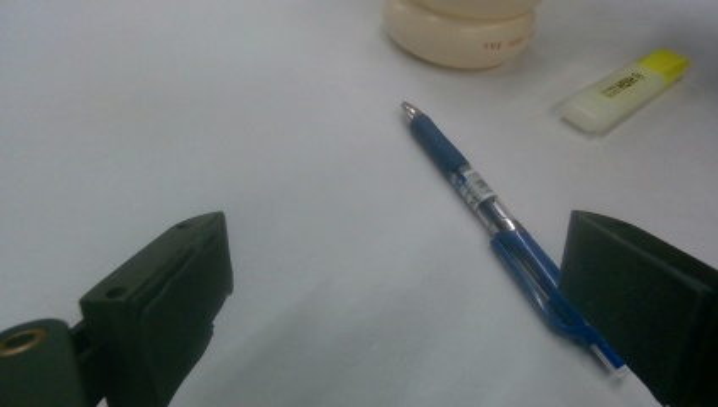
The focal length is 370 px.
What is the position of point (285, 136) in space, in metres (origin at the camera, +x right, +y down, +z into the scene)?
(-0.038, -0.034, 0.187)

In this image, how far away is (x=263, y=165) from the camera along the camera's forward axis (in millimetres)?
173

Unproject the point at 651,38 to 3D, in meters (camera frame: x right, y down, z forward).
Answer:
(0.235, -0.133, 0.294)

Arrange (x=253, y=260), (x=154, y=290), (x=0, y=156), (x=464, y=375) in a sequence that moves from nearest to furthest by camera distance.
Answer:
1. (x=154, y=290)
2. (x=464, y=375)
3. (x=253, y=260)
4. (x=0, y=156)

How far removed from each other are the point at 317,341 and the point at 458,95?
0.541 ft

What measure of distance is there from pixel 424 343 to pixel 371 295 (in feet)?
0.08

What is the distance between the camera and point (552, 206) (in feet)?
0.56

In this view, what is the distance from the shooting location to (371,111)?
0.672ft

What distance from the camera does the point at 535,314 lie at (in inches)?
5.33

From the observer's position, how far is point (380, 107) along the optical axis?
0.21 m

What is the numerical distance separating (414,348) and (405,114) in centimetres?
12.2

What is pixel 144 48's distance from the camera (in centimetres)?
22.8

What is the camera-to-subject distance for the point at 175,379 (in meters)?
0.07

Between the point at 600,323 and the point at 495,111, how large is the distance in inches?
6.22

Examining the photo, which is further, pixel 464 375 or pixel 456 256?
pixel 456 256

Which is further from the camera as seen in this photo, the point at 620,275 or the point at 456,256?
the point at 456,256

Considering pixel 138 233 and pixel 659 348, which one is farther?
pixel 138 233

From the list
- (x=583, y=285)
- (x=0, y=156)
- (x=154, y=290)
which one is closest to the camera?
(x=154, y=290)

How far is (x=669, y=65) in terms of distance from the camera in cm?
24.0

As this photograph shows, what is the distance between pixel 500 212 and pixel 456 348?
0.196ft

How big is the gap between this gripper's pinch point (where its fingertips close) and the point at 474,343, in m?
0.05

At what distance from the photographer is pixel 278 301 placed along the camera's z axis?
5.18 inches

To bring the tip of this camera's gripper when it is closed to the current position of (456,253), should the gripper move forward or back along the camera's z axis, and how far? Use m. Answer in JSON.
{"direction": "forward", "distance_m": 0.036}

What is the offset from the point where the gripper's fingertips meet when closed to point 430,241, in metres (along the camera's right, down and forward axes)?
(0.020, 0.008, 0.039)

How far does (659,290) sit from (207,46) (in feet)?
0.83

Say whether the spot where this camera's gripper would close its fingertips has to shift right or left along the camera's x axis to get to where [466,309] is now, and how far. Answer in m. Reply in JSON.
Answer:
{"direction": "right", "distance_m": 0.030}

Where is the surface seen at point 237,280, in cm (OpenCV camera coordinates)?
(-4.5, 2.8, 13.6)
